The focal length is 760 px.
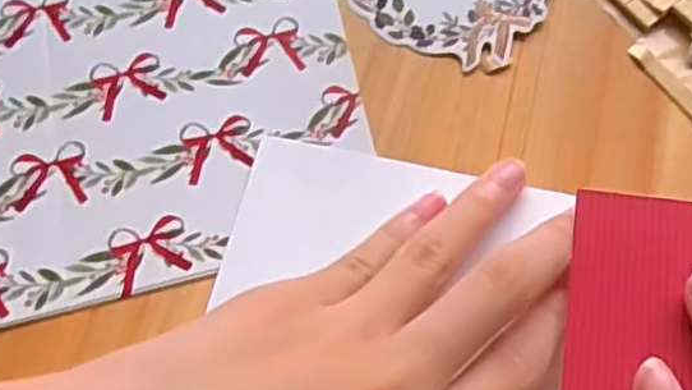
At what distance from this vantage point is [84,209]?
22.2cm

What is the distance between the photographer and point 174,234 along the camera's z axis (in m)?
0.218

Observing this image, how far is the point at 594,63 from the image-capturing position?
22.5 centimetres

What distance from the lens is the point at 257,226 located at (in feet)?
0.713

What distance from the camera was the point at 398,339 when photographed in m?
0.174

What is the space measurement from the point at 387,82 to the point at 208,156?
2.20 inches

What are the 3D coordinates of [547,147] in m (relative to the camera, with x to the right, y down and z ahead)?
(0.059, -0.014, 0.218)

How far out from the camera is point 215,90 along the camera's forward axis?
23.2 cm

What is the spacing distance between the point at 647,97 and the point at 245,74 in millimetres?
122

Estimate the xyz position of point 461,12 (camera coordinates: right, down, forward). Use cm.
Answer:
(3.6, -5.7, 23.3)

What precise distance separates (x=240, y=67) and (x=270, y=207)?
0.150ft

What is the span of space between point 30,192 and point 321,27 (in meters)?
0.093

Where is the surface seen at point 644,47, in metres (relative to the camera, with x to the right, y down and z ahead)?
(0.093, -0.046, 0.224)

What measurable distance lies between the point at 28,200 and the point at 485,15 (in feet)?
0.462

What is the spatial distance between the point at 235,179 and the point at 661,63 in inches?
5.25

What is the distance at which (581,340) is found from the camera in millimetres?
183

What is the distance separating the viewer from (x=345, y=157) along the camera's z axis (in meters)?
0.222

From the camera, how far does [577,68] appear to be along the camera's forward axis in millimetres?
225
